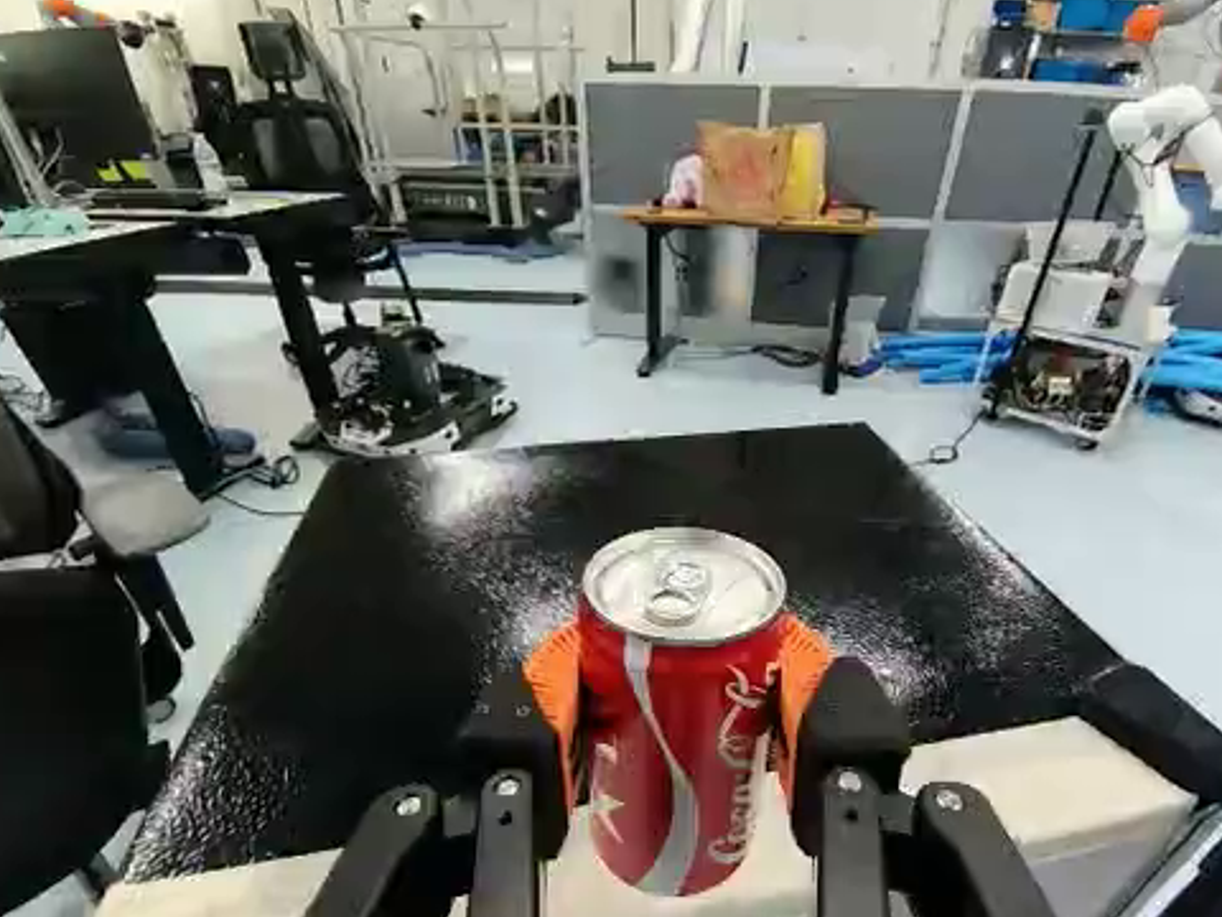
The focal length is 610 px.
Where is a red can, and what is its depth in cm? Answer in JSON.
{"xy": [681, 599], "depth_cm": 15.4}
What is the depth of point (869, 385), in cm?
294.4
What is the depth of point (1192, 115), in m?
1.94
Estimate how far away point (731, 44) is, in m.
2.88
